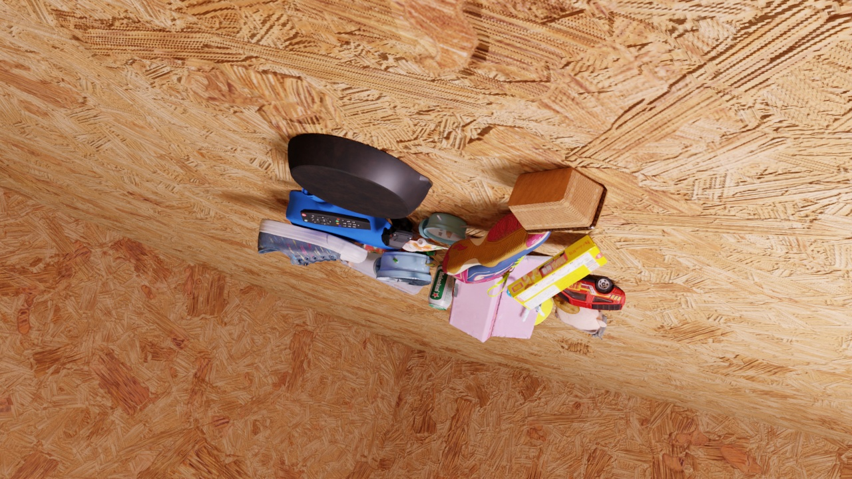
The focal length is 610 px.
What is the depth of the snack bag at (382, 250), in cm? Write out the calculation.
Endpoints: (363, 248), (435, 254)
Actual size ≈ 15.2 cm
Size in pixels = sqrt((435 - 363)^2 + (254 - 248)^2) = 72 px
Depth = focal length * actual size / size in pixels = 610 * 15.2 / 72 = 128.8 cm
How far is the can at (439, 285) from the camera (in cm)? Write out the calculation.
Endpoints: (441, 265), (431, 307)
Actual size ≈ 9.7 cm
Size in pixels = sqrt((441 - 431)^2 + (307 - 265)^2) = 43 px
Depth = focal length * actual size / size in pixels = 610 * 9.7 / 43 = 137.6 cm
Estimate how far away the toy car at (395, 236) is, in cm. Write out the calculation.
Endpoints: (381, 237), (413, 237)
Actual size ≈ 5.7 cm
Size in pixels = 413 - 381 = 32 px
Depth = focal length * actual size / size in pixels = 610 * 5.7 / 32 = 108.7 cm
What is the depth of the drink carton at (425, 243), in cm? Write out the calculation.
Endpoints: (402, 247), (448, 245)
Actual size ≈ 8.7 cm
Size in pixels = sqrt((448 - 402)^2 + (247 - 245)^2) = 46 px
Depth = focal length * actual size / size in pixels = 610 * 8.7 / 46 = 115.4 cm
